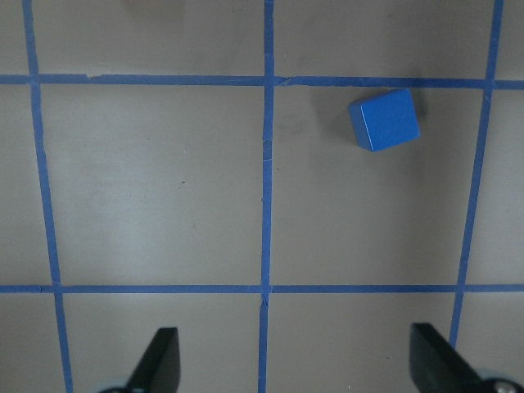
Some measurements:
How should I move, left or right, to get my gripper in line with the blue block @ x=385, y=119?
[A] left [B] right
-> B
Looking at this photo, what's the depth of the blue block @ x=385, y=119?
[A] 158mm [B] 240mm [C] 554mm [D] 365mm
-> D
What vertical offset, in the gripper frame, lies between the blue block @ x=385, y=119 and the gripper's approach axis?
[A] 108mm up [B] 108mm down
-> A
